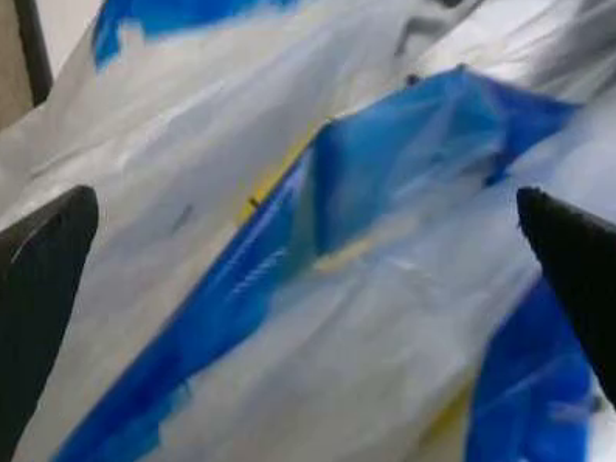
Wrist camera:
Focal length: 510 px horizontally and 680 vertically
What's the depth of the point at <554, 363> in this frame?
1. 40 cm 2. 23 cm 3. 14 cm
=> 2.
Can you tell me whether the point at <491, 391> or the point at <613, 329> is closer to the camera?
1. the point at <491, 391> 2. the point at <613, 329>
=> 2.
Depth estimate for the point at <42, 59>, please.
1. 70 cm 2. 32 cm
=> 1.
